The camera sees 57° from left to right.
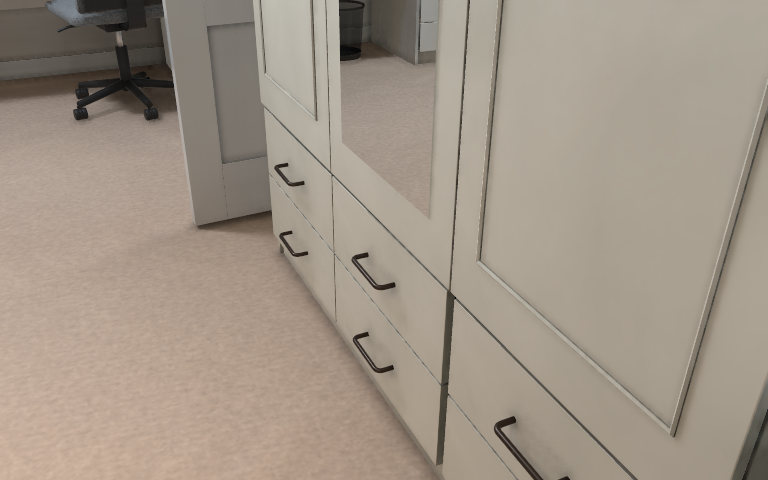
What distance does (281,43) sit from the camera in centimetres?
161.9

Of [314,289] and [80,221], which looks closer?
[314,289]

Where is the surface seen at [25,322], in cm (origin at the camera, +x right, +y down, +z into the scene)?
(-91.3, 21.0, 180.0)

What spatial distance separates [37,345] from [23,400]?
201mm

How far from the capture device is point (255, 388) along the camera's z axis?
1591mm

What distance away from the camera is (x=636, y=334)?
728 millimetres

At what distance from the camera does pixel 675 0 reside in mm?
599

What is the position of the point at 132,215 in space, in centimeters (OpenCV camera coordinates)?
(-82.5, -8.0, 232.0)

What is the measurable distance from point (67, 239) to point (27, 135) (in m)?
1.01

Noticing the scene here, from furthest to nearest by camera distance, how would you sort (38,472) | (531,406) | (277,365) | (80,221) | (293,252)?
(80,221)
(293,252)
(277,365)
(38,472)
(531,406)

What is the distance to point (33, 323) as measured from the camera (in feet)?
5.89

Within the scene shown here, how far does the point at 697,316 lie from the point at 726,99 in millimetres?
199

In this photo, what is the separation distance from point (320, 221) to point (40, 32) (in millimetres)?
2717

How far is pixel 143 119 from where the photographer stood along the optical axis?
3.12m

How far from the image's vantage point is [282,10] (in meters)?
1.56

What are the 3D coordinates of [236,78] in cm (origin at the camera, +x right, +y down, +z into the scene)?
(-43.9, -48.1, 210.7)

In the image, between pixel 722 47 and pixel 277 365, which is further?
pixel 277 365

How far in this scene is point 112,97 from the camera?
3.38 m

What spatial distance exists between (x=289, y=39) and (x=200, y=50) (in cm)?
55.3

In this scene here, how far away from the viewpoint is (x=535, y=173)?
0.83m

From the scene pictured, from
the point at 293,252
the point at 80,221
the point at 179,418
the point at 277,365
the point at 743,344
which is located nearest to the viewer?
the point at 743,344

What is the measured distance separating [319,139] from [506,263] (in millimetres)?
701

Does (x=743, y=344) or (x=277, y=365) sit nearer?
(x=743, y=344)
